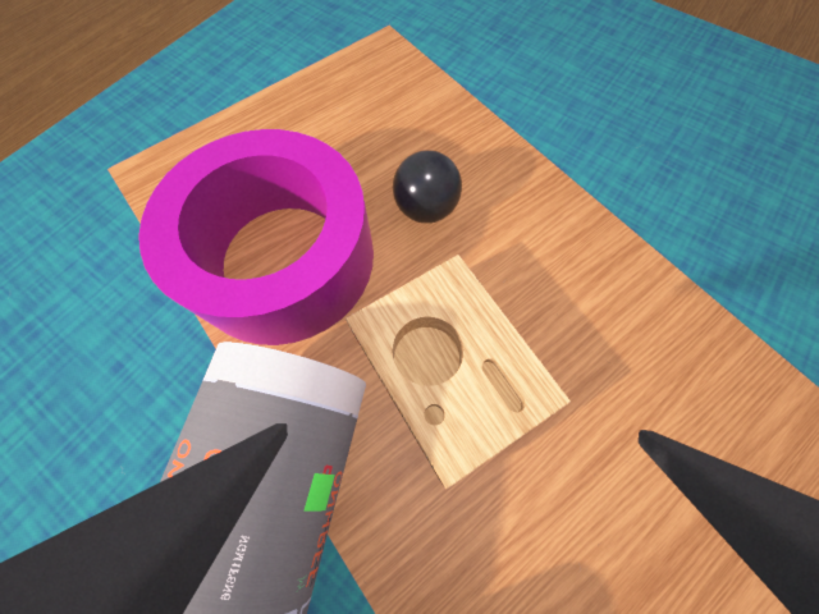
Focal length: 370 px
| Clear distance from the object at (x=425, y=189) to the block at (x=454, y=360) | 1.2 inches |
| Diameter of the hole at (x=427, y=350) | 1.4 inches |
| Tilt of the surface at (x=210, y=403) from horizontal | 27 deg |
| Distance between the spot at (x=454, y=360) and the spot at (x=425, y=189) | 3.8 inches |
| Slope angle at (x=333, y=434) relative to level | 61 deg |
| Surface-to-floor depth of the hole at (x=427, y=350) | 0.7 inches |
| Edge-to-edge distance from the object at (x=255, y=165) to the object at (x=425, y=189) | 0.8 inches |
